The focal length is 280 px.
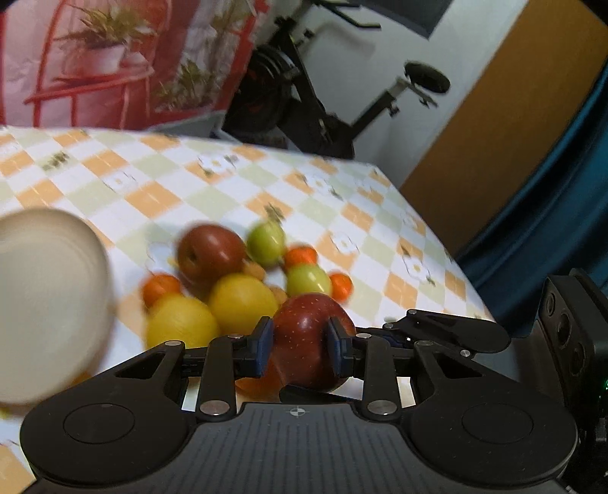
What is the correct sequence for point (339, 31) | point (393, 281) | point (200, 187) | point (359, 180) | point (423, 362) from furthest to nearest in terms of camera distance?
point (339, 31) > point (359, 180) > point (393, 281) > point (200, 187) > point (423, 362)

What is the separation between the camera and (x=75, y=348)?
0.507 ft

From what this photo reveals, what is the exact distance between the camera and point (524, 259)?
623 millimetres

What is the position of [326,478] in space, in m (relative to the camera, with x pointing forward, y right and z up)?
(0.040, 0.005, -0.040)

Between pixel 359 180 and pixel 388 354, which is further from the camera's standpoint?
pixel 359 180

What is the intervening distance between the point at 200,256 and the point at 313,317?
0.407 ft

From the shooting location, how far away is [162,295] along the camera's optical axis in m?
0.21

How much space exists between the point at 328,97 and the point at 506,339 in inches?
59.68

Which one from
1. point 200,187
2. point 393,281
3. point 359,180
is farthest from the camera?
point 359,180

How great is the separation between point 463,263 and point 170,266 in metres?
0.98

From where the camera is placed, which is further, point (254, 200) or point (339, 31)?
point (339, 31)

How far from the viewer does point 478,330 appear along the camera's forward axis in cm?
16.3

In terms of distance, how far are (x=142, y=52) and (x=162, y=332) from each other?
35.90 inches

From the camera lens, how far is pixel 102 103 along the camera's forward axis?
2.045ft

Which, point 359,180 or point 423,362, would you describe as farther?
point 359,180

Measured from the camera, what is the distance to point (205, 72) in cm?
92.5

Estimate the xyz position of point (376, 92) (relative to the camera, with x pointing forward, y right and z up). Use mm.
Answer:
(1240, 399, 843)

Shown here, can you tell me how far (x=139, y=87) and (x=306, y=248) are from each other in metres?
0.87

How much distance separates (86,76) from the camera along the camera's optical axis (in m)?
0.50

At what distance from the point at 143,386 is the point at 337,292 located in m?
0.26

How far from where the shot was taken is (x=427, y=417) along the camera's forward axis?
5.3 centimetres

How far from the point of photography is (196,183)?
35.9 centimetres

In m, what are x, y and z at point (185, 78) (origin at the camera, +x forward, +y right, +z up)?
(0.864, -0.430, 0.678)
